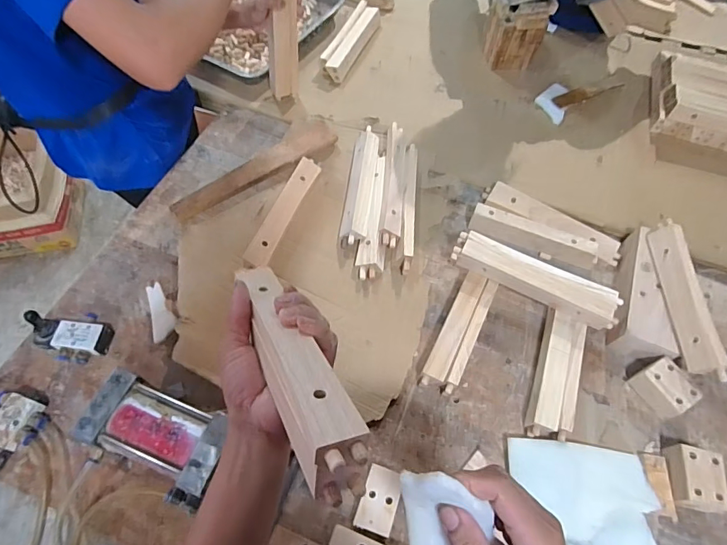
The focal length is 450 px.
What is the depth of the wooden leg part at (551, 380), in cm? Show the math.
Opposite edges: (567, 314), (542, 436)
Physical size ≈ 19.4 cm
Apparent size = √((567 − 542)² + (436 − 314)²) = 125 px
Distance = focal length × physical size ÷ apparent size = 450 × 19.4 ÷ 125 = 69.8 cm
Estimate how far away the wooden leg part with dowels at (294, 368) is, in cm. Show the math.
Opposite edges: (258, 267), (350, 485)
Physical size ≈ 20.5 cm
Apparent size = √((350 − 258)² + (485 − 267)²) = 237 px
Distance = focal length × physical size ÷ apparent size = 450 × 20.5 ÷ 237 = 38.9 cm
